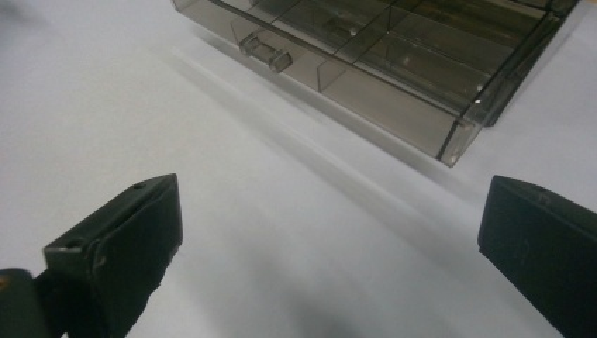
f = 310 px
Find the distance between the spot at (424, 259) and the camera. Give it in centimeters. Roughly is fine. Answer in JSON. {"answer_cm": 15}
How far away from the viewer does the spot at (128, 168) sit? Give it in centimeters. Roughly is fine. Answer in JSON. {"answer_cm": 19}
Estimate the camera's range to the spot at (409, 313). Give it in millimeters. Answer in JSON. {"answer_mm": 136}
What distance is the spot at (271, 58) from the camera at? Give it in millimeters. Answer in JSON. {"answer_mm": 167}
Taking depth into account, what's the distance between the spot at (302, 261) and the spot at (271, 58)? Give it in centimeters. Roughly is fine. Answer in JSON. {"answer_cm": 11}
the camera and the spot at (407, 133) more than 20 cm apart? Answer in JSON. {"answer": false}
